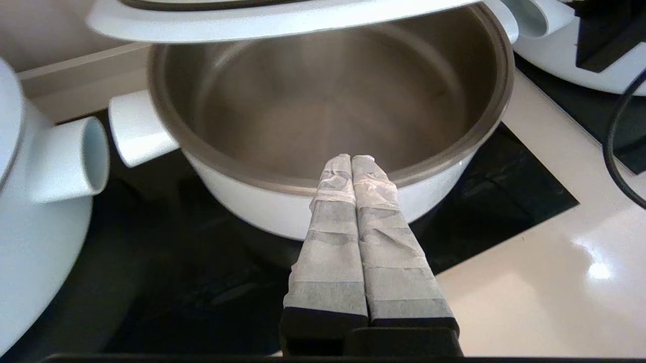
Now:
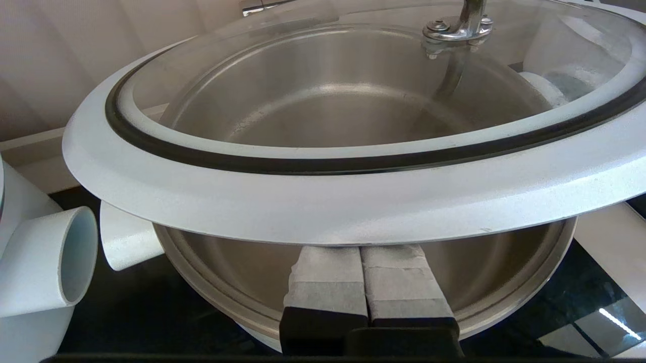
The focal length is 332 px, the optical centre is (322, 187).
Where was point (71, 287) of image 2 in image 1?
[92, 178]
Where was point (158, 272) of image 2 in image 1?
[161, 183]
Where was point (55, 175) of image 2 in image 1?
[52, 108]
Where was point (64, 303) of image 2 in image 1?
[89, 190]
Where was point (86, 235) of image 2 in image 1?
[97, 143]
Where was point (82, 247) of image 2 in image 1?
[95, 153]
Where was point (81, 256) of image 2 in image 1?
[95, 160]
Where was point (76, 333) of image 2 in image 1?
[96, 232]
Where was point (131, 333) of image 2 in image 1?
[144, 230]
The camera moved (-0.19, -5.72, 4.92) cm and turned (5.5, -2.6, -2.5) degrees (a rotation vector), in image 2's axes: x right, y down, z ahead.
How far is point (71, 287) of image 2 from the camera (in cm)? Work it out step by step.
Same point in image 1: (92, 178)
Lens distortion: small
Corrected for the turn = (92, 178) rotated by (-5.5, 2.6, 2.5) degrees = (113, 200)
Disparity in y = 200 - 287 = -87 px
Pixels from centre = 200 - 187 = 13 px
Depth = (focal length × move down - pixels from centre × move ahead) / disparity = (332 × (-5.72) - 13 × 4.92) / (-87) = (-1899.04 - 63.96) / (-87) = -1963 / (-87) = 22.6 cm
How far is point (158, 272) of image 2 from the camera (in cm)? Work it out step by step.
Same point in image 1: (161, 183)
Lens distortion: small
Corrected for the turn = (161, 183) rotated by (-5.5, 2.6, 2.5) degrees = (178, 208)
Disparity in y = 208 - 272 = -64 px
Pixels from centre = 208 - 187 = 21 px
Depth = (focal length × move down - pixels from centre × move ahead) / disparity = (332 × (-5.72) - 21 × 4.92) / (-64) = (-1899.04 - 103.32) / (-64) = -2002.36 / (-64) = 31.3 cm
